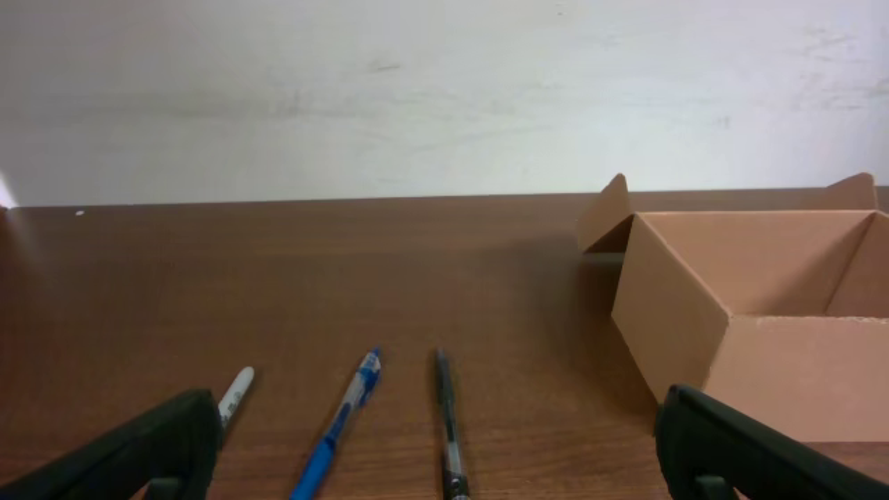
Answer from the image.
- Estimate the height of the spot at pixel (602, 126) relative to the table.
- It's 9.3 cm up.
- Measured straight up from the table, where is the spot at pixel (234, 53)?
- Its height is 18.8 cm.
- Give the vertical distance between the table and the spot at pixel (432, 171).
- Its height is 3.5 cm.
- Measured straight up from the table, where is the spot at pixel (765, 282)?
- Its height is 3.5 cm.
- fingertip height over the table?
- I'd estimate 17.1 cm.
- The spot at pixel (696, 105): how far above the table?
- It's 12.0 cm up.
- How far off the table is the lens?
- The camera is at 24.8 cm.
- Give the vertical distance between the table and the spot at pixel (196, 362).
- It's 0.0 cm up.
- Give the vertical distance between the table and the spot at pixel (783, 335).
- It's 9.5 cm up.
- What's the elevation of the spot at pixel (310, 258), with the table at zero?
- It's 0.0 cm up.
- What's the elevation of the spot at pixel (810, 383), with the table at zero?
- It's 5.8 cm up.
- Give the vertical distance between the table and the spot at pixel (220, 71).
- Its height is 16.9 cm.
